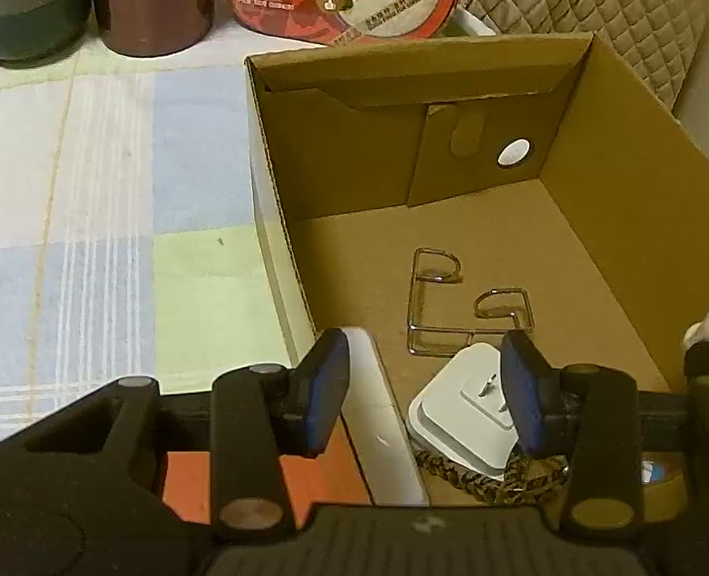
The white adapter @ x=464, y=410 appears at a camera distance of 29.1 cm.
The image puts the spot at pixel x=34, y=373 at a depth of 31.2 cm.
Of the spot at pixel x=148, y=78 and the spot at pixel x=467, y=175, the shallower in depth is the spot at pixel x=467, y=175.
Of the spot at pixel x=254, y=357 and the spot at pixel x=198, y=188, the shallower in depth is the spot at pixel x=254, y=357.
